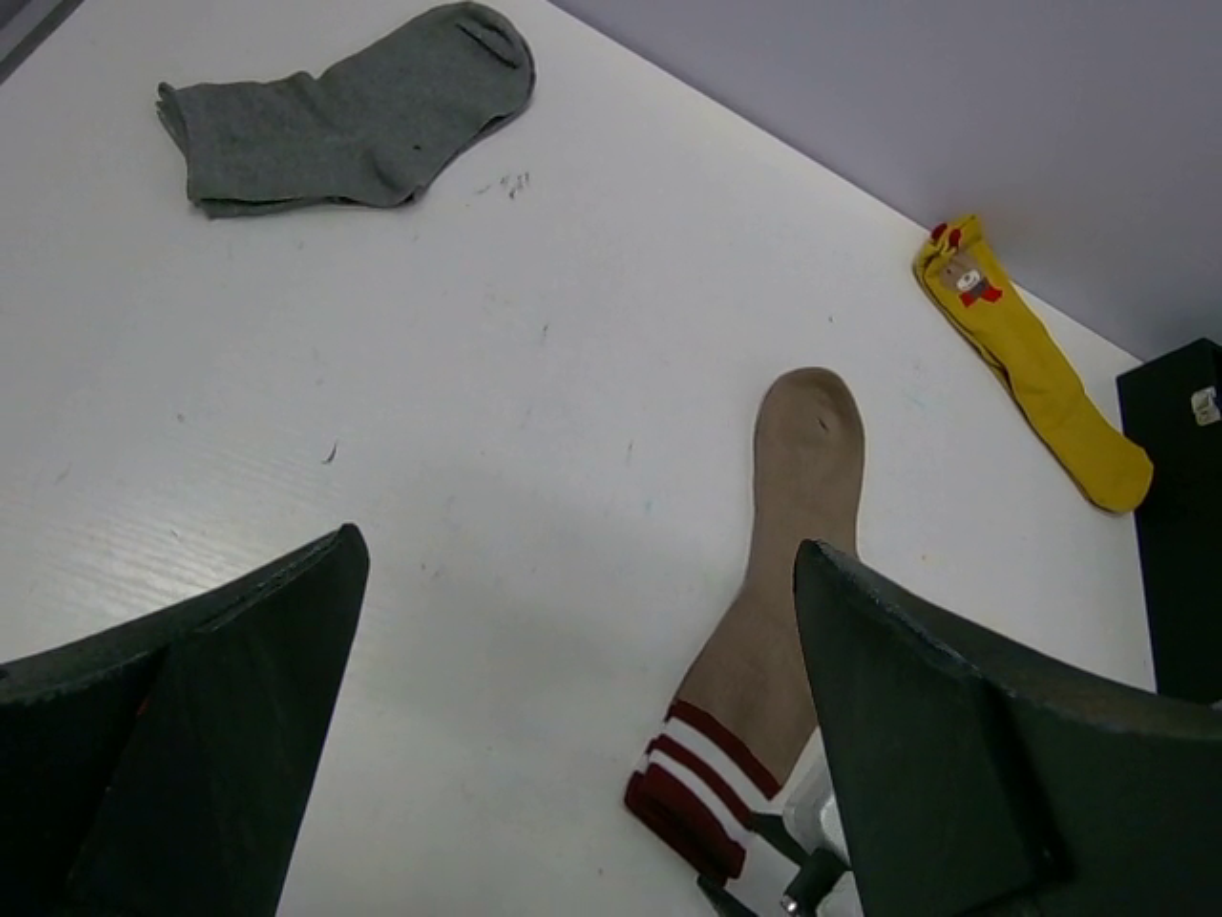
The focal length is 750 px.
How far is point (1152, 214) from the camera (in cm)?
56.8
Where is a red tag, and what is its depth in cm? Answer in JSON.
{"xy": [991, 295], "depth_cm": 61.4}
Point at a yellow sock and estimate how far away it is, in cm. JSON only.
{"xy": [1032, 352], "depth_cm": 60.7}
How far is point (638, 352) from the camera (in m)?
0.467
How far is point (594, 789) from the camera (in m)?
0.369
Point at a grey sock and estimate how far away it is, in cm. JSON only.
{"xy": [354, 115], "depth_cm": 43.4}
